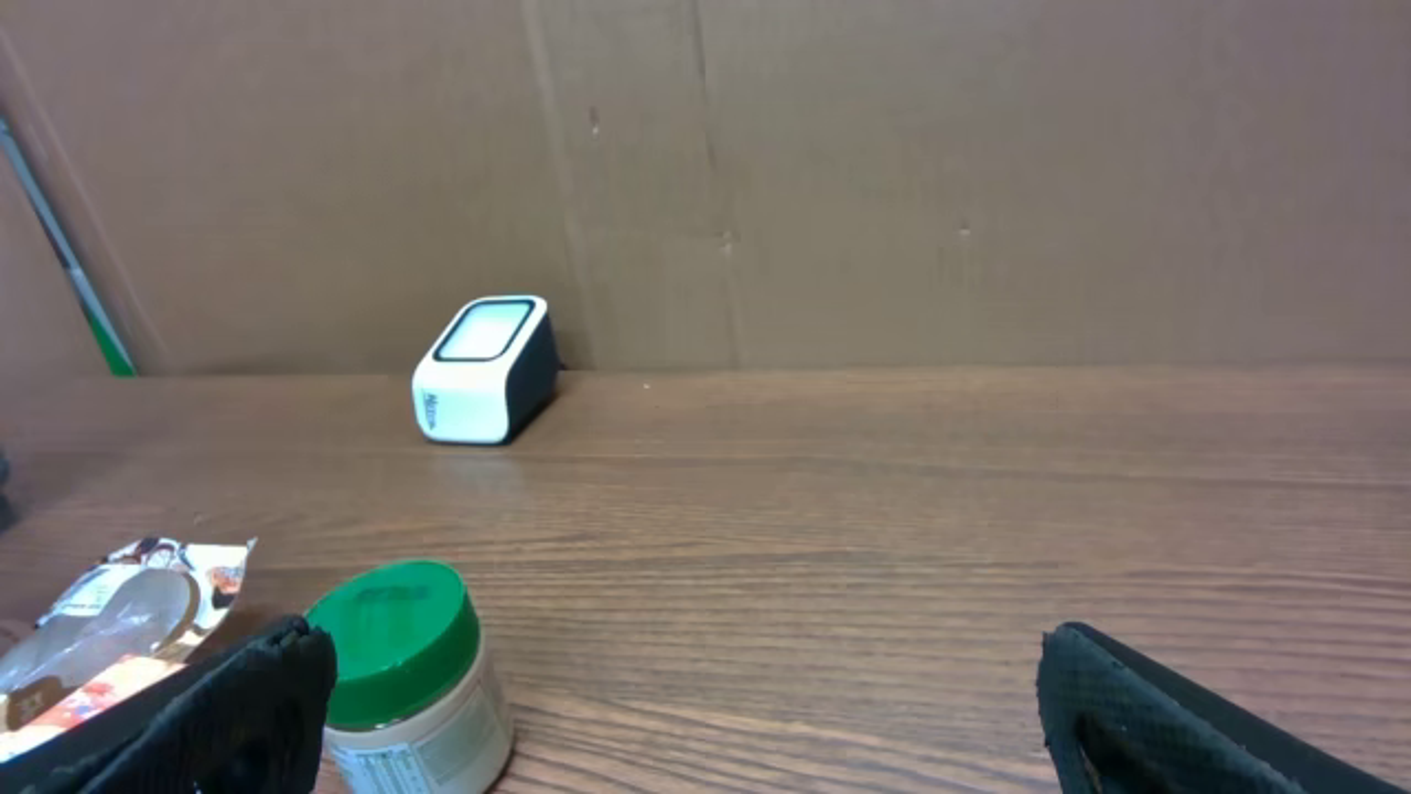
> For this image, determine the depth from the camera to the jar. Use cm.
25.3 centimeters.
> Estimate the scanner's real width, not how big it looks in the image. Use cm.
12.0 centimeters.
